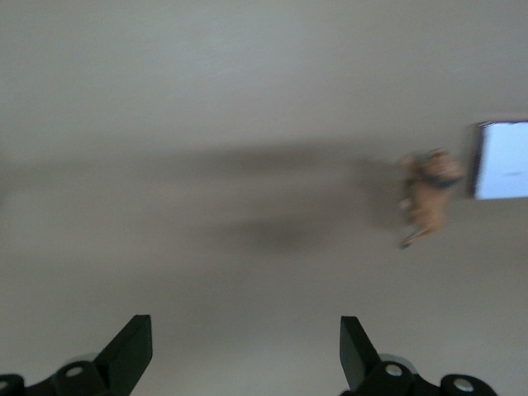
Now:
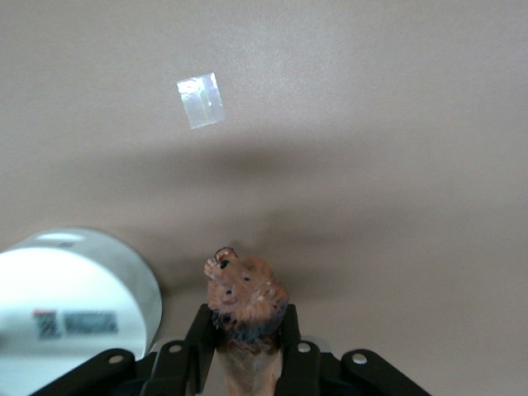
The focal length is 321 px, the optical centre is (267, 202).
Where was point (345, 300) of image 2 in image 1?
[97, 189]
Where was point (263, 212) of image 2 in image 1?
[26, 116]
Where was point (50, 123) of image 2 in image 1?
out of view
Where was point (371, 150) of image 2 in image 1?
[98, 77]
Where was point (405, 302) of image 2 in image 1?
[141, 195]
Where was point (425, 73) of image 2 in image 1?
[129, 25]
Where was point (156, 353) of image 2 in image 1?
on the gripper
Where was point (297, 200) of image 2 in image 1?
[49, 110]
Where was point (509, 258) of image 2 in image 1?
[214, 167]
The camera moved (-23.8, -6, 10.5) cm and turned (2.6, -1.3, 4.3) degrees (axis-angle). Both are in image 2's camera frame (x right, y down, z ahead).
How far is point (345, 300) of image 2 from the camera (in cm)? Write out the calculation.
Match in image 1: (97, 189)
Lens distortion: small
With the camera's turn undone = (97, 189) rotated by (-2.6, 1.3, -4.3) degrees = (106, 216)
Disparity in x = 106 - 345 = -239 px
Pixels from centre = 106 - 267 = -161 px
Depth = (focal length * move right - pixels from centre * move ahead) / disparity = (321 * (-23.8) - (-161) * 10.5) / (-239) = (-7639.8 - (-1690.5)) / (-239) = -5949.3 / (-239) = 24.9 cm
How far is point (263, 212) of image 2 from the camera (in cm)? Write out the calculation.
Match in image 1: (26, 116)
Lens distortion: small
With the camera's turn undone = (26, 116) rotated by (-2.6, 1.3, -4.3) degrees = (34, 150)
Disparity in x = 34 - 263 = -229 px
Pixels from centre = 34 - 267 = -233 px
Depth = (focal length * move right - pixels from centre * move ahead) / disparity = (321 * (-23.8) - (-233) * 10.5) / (-229) = (-7639.8 - (-2446.5)) / (-229) = -5193.3 / (-229) = 22.7 cm
